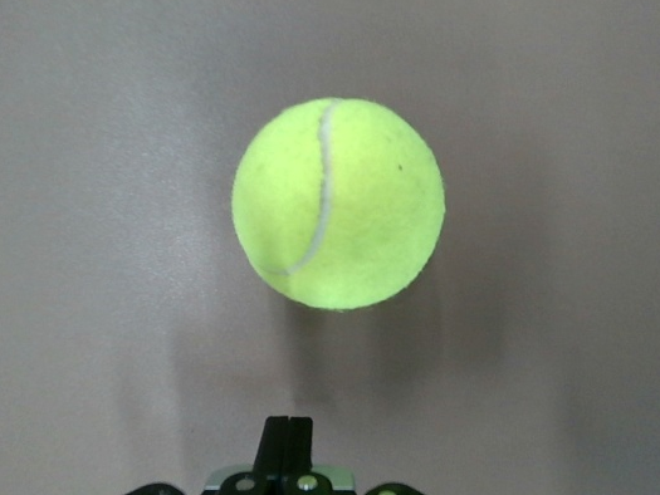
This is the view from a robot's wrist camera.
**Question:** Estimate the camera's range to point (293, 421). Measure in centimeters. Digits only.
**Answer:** 15.6

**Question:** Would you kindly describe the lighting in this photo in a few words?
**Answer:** Soft overhead light, with diffuse shadows and glare.

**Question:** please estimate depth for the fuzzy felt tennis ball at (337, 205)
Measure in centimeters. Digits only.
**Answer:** 12.1

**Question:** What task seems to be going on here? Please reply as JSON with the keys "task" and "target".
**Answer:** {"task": "approaching an object, likely to grasp it", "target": "tennis ball"}

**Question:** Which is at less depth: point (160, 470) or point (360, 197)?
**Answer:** point (360, 197)

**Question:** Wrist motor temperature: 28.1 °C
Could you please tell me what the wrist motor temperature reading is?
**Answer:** The wrist motor temperature is 28.1 °C.

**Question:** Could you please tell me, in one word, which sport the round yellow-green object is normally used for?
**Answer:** Tennis

